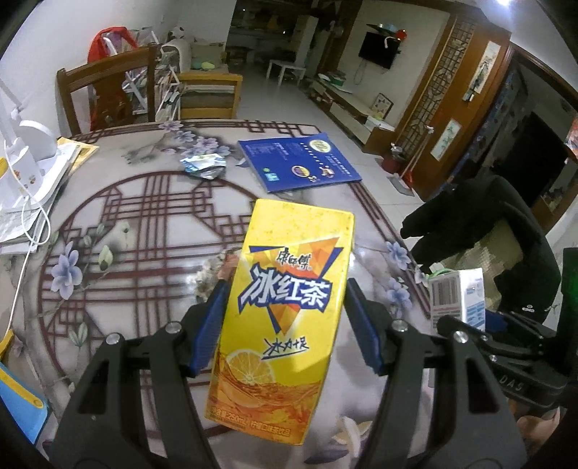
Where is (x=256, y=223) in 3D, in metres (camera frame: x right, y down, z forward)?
(-0.017, -0.002, 0.118)

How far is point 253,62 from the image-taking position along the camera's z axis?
429.2 cm

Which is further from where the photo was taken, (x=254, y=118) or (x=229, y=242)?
(x=254, y=118)

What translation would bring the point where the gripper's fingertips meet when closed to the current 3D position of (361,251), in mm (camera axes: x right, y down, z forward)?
(127, 9, 238)

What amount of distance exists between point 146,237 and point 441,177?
2557mm

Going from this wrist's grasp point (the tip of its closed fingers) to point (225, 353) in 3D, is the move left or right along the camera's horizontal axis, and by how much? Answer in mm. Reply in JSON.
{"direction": "left", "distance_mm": 29}

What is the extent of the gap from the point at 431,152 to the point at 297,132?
209.4 centimetres

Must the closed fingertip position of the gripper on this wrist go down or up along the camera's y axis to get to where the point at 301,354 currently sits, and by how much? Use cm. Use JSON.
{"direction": "down", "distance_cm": 2.4}

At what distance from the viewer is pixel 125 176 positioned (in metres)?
0.337

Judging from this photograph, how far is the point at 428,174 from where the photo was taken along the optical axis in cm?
201.9

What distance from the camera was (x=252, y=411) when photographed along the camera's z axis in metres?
0.079

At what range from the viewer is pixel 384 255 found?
37.8 cm

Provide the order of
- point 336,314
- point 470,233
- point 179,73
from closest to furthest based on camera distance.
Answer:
point 336,314, point 470,233, point 179,73

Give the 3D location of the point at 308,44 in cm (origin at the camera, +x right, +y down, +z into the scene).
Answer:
(43.6, -384.4, 349.7)

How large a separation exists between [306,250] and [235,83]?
194.2 centimetres

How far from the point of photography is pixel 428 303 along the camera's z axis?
32.9 cm

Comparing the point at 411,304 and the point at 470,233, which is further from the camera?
the point at 470,233

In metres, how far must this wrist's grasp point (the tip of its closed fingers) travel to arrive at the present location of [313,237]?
0.038

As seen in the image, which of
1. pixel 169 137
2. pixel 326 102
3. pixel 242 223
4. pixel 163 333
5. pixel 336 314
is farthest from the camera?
pixel 326 102

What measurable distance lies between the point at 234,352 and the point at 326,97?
11.775ft

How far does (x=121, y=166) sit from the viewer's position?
1.150ft

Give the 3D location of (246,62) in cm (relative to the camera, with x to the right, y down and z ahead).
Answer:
(-102.6, -411.3, 437.7)

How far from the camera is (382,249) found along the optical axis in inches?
15.23

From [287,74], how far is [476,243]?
4576 mm

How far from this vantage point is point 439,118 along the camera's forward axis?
172.0 cm

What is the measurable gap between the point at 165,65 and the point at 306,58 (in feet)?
12.948

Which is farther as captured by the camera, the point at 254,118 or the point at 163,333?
the point at 254,118
